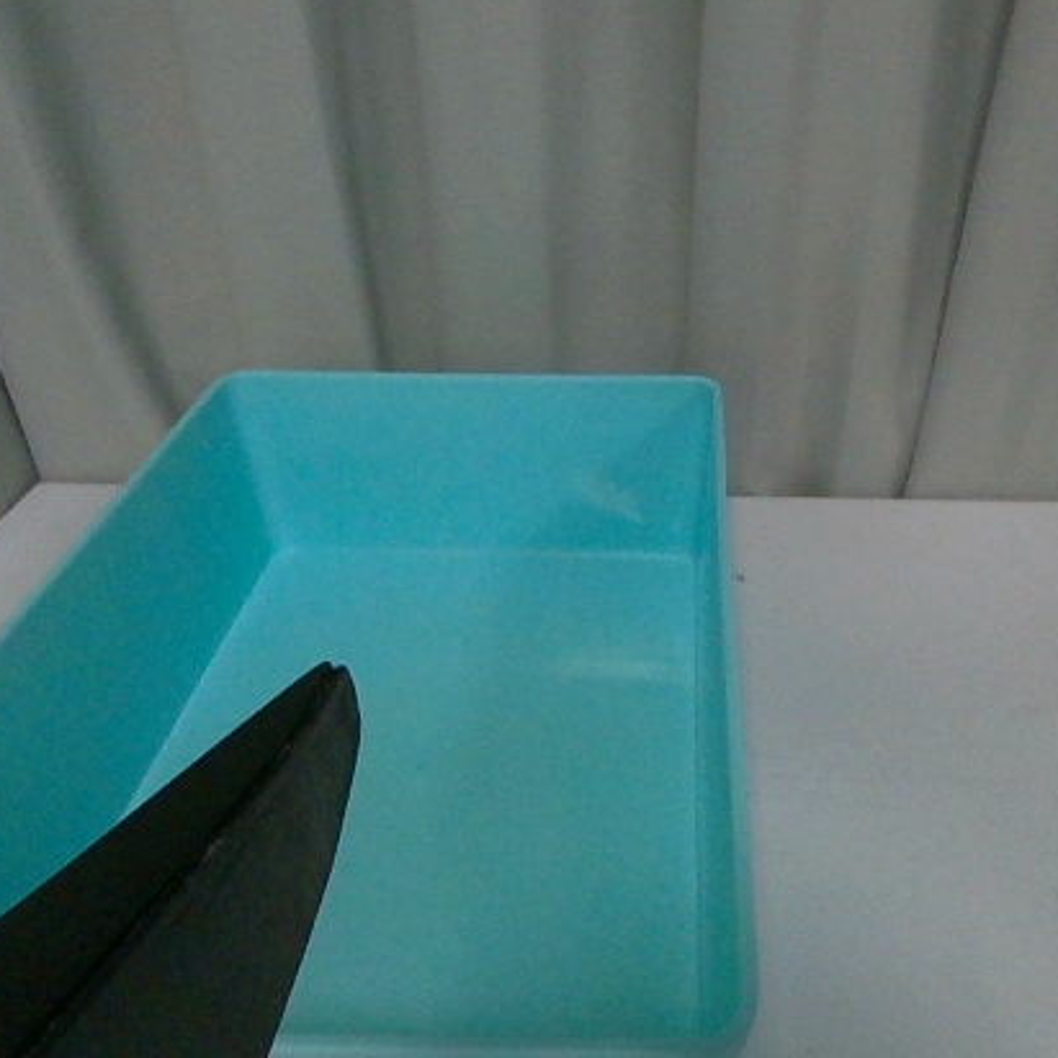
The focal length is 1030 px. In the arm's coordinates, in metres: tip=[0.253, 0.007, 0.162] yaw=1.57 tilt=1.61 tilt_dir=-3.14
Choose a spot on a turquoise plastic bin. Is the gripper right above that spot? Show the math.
Turquoise plastic bin: at (227, 567)
Spot straight below the gripper: below the image
Error right in the image: about -0.210 m
Error up in the image: about 0.325 m
Image right, in the arm's axes = (cos(yaw), sin(yaw)) = (cos(1.57), sin(1.57)) = (0.001, 1.000)
Image up, in the arm's axes = (-sin(yaw), cos(yaw)) = (-1.000, 0.001)
Move = error right * image right + error up * image up = -0.210 * (0.001, 1.000) + 0.325 * (-1.000, 0.001) = (-0.325, -0.210) m
Goal = tip + move = (0.253, 0.007) + (-0.325, -0.210) = (-0.072, -0.203) m
Length of the move = sqrt((-0.325)^2 + (-0.210)^2) = 0.387 m
Lined up (within 0.02 m)? 0.387 >= 0.02, so no
